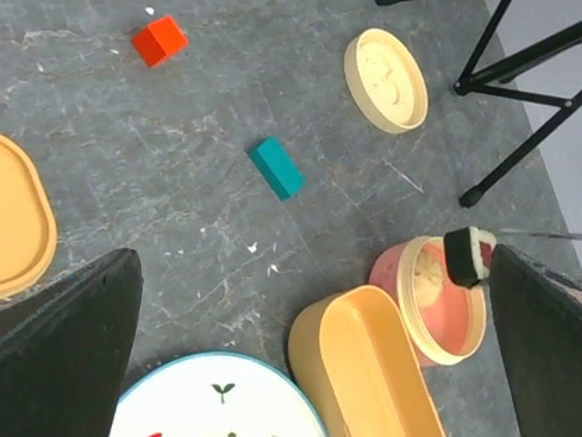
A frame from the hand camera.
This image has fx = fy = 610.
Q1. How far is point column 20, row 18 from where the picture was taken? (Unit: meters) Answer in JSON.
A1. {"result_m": 0.399}

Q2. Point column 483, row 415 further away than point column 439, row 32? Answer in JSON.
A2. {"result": false}

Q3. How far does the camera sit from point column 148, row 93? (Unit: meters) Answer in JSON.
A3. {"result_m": 0.451}

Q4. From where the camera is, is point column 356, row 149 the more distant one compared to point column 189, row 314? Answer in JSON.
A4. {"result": true}

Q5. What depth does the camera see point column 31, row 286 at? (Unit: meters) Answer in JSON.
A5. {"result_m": 0.361}

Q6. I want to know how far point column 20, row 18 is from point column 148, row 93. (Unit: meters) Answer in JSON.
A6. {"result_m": 0.098}

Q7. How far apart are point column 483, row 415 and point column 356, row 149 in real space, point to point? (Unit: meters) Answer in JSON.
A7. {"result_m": 0.301}

